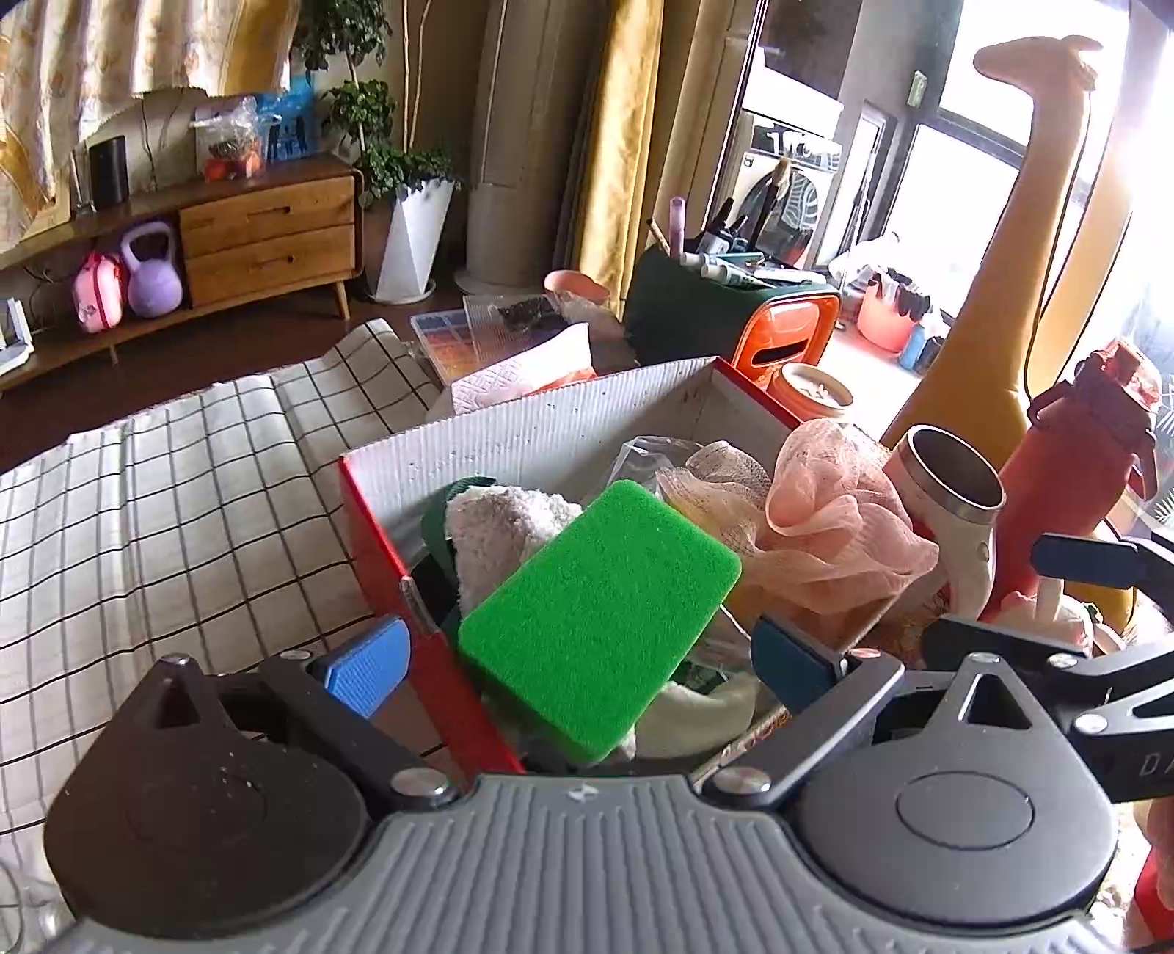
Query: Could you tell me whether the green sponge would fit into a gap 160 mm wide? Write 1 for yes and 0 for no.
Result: 1
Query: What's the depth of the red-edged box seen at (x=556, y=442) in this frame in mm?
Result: Approx. 340 mm.
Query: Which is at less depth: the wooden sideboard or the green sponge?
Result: The green sponge.
